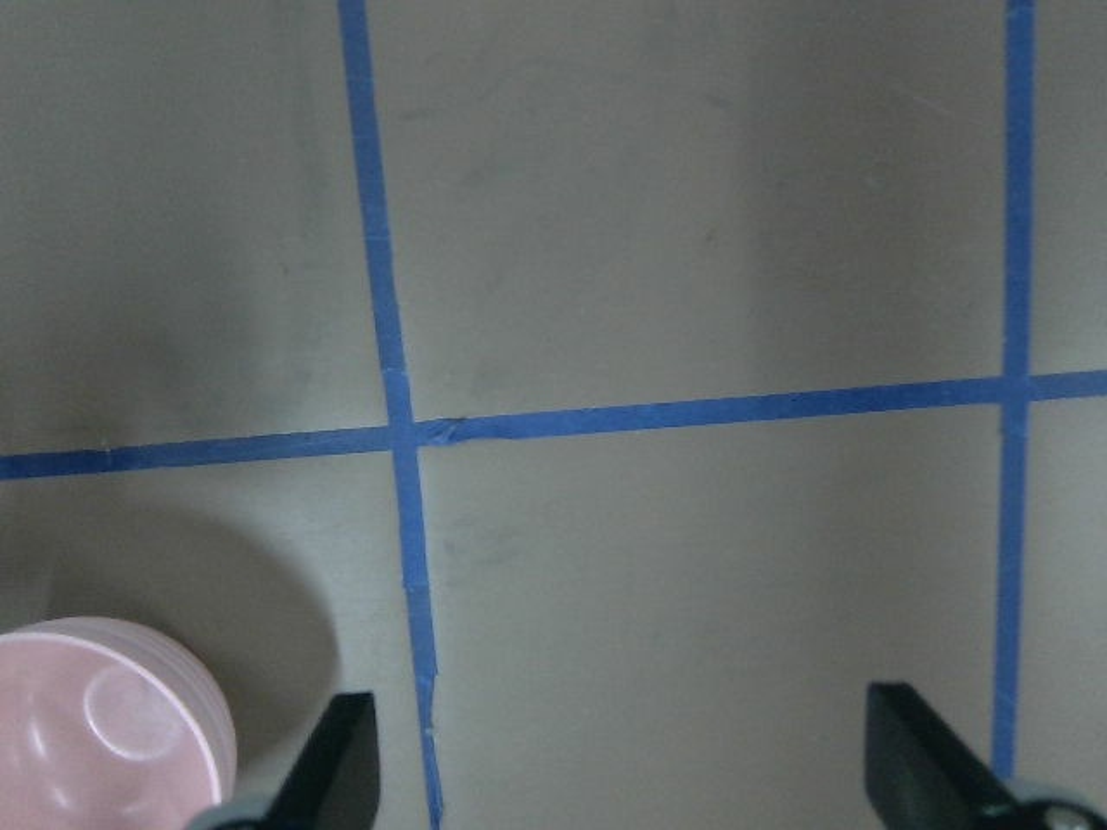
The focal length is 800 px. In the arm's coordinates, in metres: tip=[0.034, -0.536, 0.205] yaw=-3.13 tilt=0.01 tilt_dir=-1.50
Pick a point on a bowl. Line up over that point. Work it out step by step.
Bowl: at (116, 730)
Going straight down, the gripper lands at: (587, 500)
Offset right in the picture ~ -0.225 m
Offset up in the picture ~ -0.106 m
Picture right, in the arm's axes = (cos(yaw), sin(yaw)) = (cos(-3.13), sin(-3.13)) = (-1.000, -0.012)
Picture up, in the arm's axes = (-sin(yaw), cos(yaw)) = (0.012, -1.000)
Move = offset right * picture right + offset up * picture up = -0.225 * (-1.000, -0.012) + (-0.106) * (0.012, -1.000) = (0.224, 0.109) m
New position = tip + move = (0.034, -0.536) + (0.224, 0.109) = (0.258, -0.427) m
Length of the move = sqrt(0.224**2 + 0.109**2) = 0.249 m
Lined up already (within 0.02 m)? 0.249 >= 0.02, so no
